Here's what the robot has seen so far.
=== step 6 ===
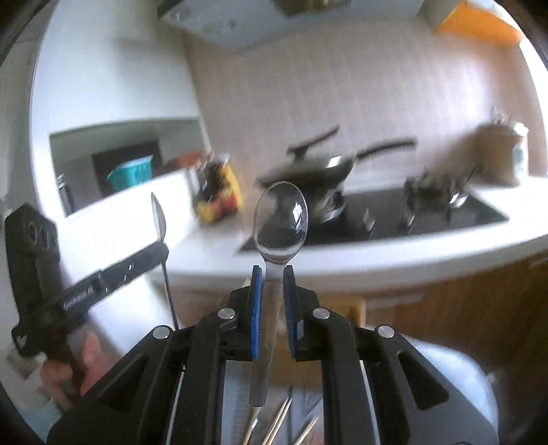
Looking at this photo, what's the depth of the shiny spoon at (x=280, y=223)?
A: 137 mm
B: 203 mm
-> A
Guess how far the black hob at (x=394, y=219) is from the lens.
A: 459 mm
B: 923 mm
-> A
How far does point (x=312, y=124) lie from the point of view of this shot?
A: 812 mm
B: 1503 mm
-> A
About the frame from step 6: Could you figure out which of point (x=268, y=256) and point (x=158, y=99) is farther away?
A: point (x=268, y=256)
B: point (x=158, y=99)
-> B
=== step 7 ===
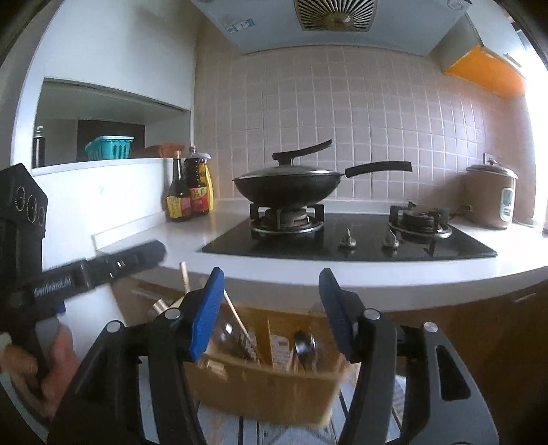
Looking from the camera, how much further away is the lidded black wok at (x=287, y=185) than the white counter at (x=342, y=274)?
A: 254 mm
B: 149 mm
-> B
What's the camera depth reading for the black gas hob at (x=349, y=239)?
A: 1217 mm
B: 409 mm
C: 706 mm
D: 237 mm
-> B
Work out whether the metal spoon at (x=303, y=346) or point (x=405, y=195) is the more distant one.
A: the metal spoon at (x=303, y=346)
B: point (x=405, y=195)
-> B
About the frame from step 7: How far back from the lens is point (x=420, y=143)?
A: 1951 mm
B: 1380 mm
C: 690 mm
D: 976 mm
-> C
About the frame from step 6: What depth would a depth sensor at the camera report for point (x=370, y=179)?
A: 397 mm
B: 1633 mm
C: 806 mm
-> C
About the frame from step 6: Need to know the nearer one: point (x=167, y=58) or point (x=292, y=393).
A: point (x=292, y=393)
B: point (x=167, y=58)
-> A
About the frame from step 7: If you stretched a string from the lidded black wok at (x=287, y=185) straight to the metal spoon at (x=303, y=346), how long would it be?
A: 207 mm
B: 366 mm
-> B
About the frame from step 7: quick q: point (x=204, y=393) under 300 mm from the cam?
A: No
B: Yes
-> B
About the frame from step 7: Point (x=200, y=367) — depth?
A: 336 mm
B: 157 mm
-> B
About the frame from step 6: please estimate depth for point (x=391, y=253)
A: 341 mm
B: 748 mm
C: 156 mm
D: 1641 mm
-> A
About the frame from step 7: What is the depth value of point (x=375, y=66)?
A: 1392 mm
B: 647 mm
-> B
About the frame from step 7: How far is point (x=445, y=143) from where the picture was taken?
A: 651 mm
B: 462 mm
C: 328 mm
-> A
